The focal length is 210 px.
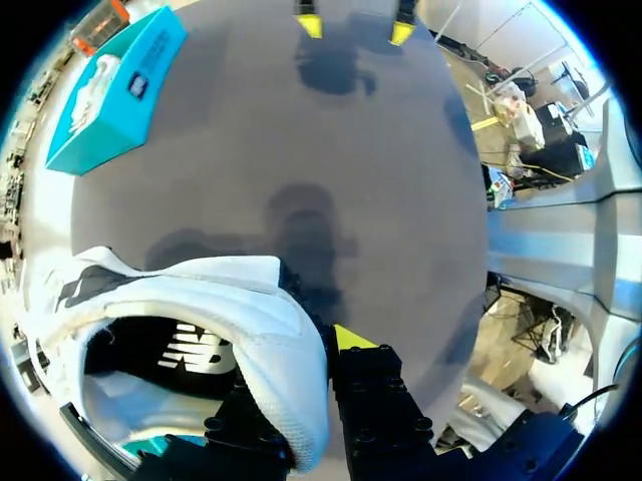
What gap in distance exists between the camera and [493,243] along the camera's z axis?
54.3 cm

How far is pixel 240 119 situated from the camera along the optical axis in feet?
0.905

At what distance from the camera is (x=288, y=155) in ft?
0.934

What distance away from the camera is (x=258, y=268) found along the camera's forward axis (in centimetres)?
12.4

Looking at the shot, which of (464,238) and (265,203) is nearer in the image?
(265,203)

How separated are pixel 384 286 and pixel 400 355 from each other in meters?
0.137

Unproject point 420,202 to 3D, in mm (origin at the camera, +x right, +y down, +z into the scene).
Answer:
(159, -67, 302)

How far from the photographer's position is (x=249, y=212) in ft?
0.937

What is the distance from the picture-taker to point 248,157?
0.921 feet

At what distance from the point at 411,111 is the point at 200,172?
0.368m

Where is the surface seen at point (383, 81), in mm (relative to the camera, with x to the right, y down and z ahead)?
(117, -298, 287)

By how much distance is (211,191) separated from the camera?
0.917 ft

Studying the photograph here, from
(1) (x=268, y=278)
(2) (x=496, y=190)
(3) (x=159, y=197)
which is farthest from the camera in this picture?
(2) (x=496, y=190)

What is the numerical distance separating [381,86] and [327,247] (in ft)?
0.991

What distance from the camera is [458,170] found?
0.304 metres

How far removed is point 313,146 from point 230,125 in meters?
0.140

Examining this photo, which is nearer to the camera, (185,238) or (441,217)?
(185,238)
